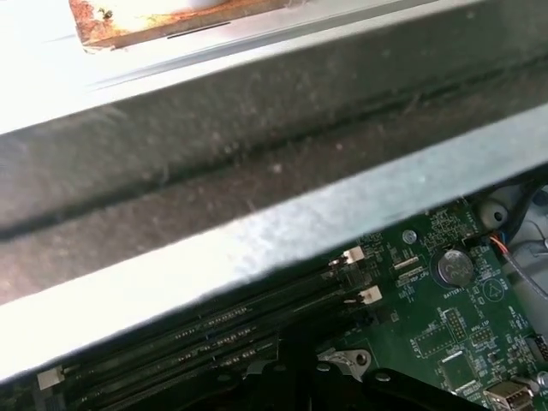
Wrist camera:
Of pixel x=86, y=127 and pixel x=193, y=339, the one nearer the lens is pixel x=86, y=127.
Pixel x=437, y=236 appears at a camera distance of 190 millimeters.
The distance from the camera to pixel x=495, y=330 comes out to 181 millimeters.
